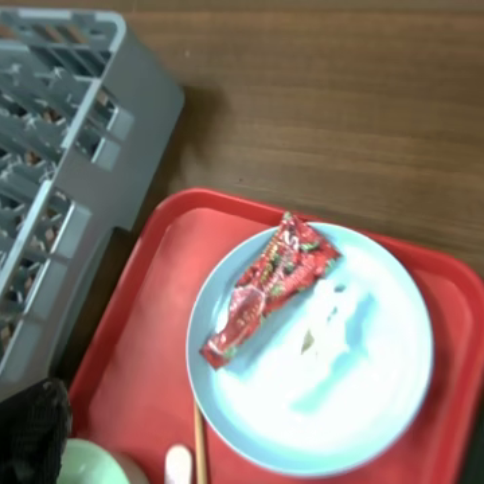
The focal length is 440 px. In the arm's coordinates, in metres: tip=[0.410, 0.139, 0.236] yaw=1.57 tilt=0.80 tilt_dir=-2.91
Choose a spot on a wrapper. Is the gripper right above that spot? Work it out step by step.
Wrapper: pixel (270, 284)
Going straight down, the gripper lands at: (354, 397)
Offset right in the image ≈ -0.061 m
Offset up in the image ≈ 0.086 m
Image right, in the arm's axes = (cos(yaw), sin(yaw)) = (cos(1.57), sin(1.57)) = (0.001, 1.000)
Image up, in the arm's axes = (-sin(yaw), cos(yaw)) = (-1.000, 0.001)
Move = offset right × image right + offset up × image up = -0.061 × (0.001, 1.000) + 0.086 × (-1.000, 0.001) = (-0.086, -0.061) m
Goal = tip + move = (0.410, 0.139) + (-0.086, -0.061) = (0.324, 0.078) m
Length of the move = √((-0.086)² + (-0.061)²) = 0.105 m
Lined up (within 0.02 m)? 0.105 ≥ 0.02, so no
